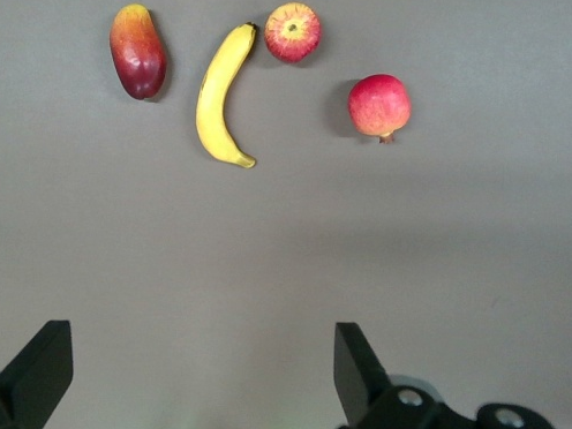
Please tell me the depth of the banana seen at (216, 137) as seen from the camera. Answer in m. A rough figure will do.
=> Around 0.60 m.
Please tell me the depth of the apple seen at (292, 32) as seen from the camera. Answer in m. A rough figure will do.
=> Around 0.54 m.
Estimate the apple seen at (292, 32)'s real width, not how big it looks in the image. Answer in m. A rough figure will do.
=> It's about 0.07 m across.
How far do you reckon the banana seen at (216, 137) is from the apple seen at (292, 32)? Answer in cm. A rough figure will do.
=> The distance is about 16 cm.
